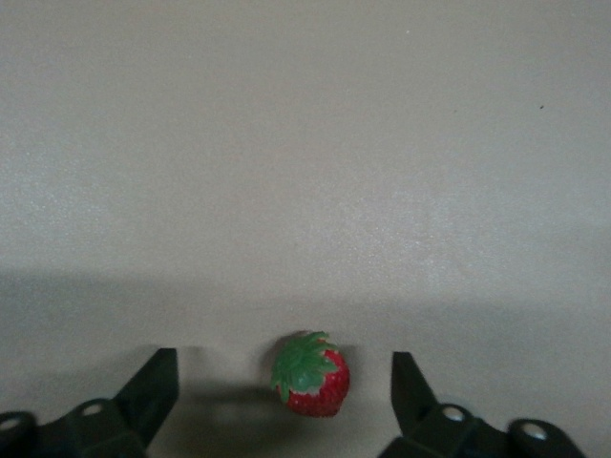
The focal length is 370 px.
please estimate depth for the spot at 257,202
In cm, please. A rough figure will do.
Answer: 17
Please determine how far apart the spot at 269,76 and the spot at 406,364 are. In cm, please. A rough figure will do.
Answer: 14
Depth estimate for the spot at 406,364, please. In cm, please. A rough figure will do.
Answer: 14
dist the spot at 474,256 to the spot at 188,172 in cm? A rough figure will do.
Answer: 14
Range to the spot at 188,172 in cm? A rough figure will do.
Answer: 16
